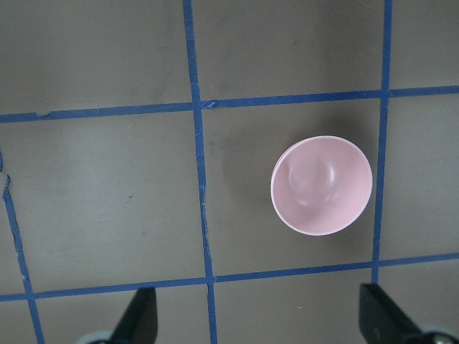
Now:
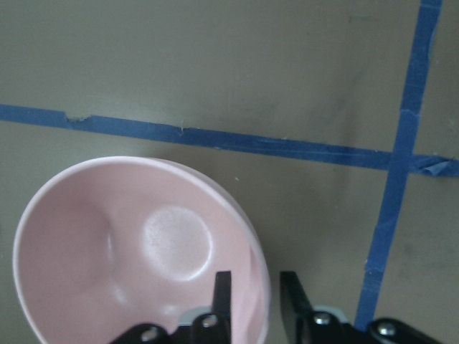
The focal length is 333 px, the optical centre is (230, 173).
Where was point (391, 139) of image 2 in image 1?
[190, 96]
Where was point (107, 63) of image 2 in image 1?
[52, 84]
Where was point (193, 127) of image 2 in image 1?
[102, 107]
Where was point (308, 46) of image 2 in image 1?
[145, 62]
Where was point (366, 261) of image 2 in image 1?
[195, 152]
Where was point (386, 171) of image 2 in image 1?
[192, 110]
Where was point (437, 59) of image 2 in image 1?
[199, 60]
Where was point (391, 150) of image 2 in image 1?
[191, 101]
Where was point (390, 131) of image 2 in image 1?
[188, 93]
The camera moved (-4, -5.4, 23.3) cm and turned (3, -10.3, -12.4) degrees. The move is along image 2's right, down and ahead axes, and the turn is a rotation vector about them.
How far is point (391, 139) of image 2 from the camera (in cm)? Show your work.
Same point in image 1: (190, 96)
Lens distortion: small
Corrected for the turn = (190, 96) rotated by (-3, 10.3, 12.4) degrees = (265, 114)
Disparity in x = 265 - 391 = -126 px
Pixels from centre = 265 - 230 = 35 px
Depth = (focal length * move right - pixels from centre * move ahead) / disparity = (333 * (-4) - 35 * 23.3) / (-126) = (-1332 - 815.5) / (-126) = -2147.5 / (-126) = 17.0 cm
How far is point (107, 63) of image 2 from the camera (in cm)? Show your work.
Same point in image 1: (52, 84)
Lens distortion: small
Corrected for the turn = (52, 84) rotated by (-3, 10.3, 12.4) degrees = (143, 81)
Disparity in x = 143 - 107 = 36 px
Pixels from centre = 143 - 230 = -87 px
Depth = (focal length * move right - pixels from centre * move ahead) / disparity = (333 * (-4) - (-87) * 23.3) / 36 = (-1332 - (-2027.1)) / 36 = 695.1 / 36 = 19.3 cm
